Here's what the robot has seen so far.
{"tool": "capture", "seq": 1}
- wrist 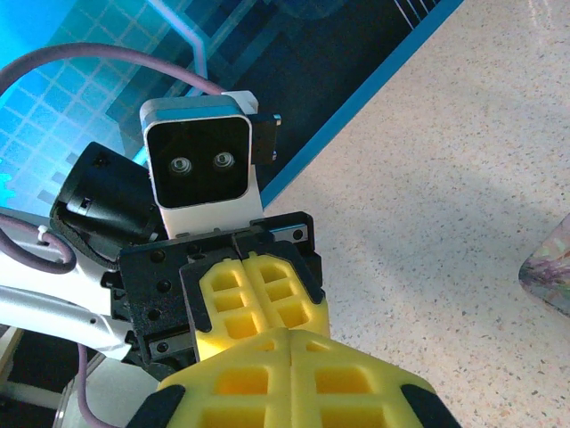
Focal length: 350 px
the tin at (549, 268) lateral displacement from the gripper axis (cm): right: 14.4
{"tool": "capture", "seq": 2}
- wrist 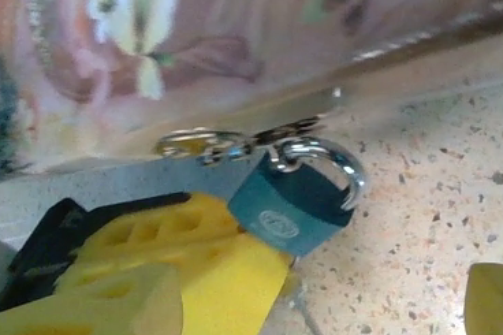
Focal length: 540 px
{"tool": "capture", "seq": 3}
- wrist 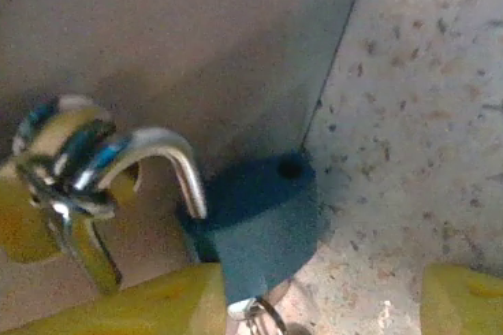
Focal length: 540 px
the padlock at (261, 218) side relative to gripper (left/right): left
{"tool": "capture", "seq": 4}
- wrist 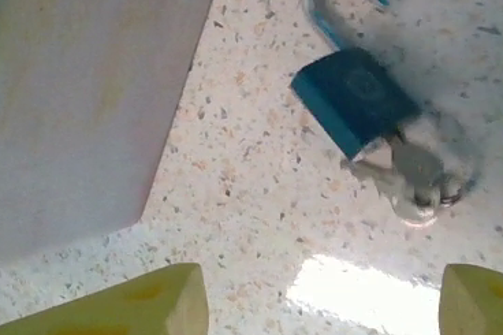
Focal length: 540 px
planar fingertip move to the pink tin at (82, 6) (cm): left: 6.0, then up: 3.3
